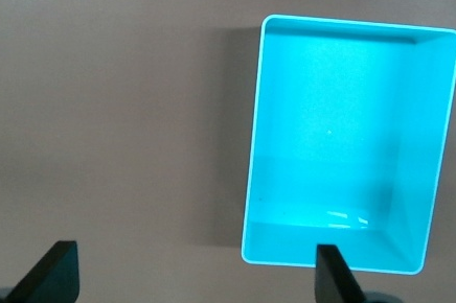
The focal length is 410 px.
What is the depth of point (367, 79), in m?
0.558
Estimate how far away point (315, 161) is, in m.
0.578
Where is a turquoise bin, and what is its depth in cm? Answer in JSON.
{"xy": [354, 96], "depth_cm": 56.2}
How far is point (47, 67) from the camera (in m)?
0.558
